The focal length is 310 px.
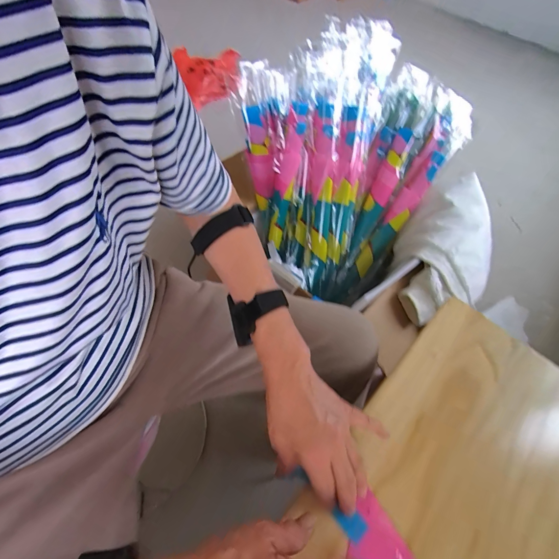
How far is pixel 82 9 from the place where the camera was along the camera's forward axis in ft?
0.52

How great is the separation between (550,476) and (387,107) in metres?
0.87

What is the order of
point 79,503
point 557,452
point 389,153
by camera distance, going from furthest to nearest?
point 389,153
point 557,452
point 79,503

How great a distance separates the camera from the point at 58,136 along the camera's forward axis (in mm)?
165

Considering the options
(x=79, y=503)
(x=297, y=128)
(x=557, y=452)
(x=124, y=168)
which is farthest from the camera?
(x=297, y=128)

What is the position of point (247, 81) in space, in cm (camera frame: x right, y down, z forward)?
(-7.3, -45.5, 70.8)

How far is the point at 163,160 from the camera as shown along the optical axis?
238 mm

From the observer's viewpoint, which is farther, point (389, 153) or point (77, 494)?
point (389, 153)

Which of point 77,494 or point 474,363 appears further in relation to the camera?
point 474,363

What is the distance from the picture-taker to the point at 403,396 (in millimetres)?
422

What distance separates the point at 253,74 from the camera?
71.1 cm

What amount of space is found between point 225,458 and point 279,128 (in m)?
0.86

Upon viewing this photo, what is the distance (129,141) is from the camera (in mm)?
208

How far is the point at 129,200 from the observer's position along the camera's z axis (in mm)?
247

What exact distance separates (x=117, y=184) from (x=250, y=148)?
0.55m

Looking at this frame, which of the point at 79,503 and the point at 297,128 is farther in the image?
the point at 297,128

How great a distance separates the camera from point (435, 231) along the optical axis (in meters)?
0.74

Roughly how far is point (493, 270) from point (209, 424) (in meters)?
1.14

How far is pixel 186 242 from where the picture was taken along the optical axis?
639 mm

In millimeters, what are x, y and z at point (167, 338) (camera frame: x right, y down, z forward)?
(-156, 82, 429)

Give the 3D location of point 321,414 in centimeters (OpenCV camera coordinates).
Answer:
(4.3, 13.6, 31.1)

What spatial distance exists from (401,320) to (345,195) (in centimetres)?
35.3

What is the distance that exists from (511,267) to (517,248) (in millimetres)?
93
